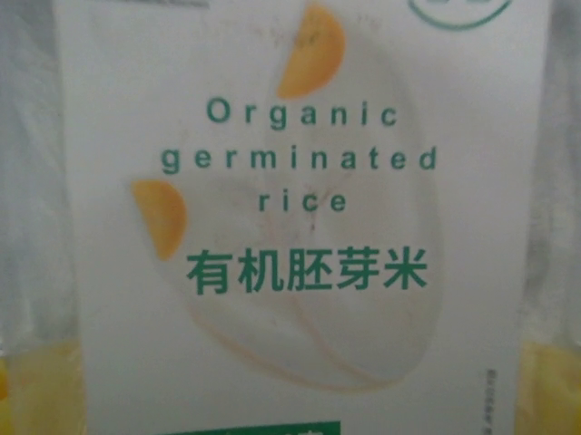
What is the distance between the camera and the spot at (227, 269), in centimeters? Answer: I'd estimate 10.0 centimeters.
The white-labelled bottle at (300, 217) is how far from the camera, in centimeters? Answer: Approximately 9.9 centimeters.
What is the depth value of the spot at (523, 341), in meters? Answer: Looks like 0.108 meters.
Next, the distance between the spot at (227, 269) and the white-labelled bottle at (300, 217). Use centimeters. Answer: 2.5 centimeters or so.
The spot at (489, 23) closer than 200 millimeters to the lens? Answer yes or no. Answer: Yes
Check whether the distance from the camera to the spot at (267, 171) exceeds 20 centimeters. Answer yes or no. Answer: No
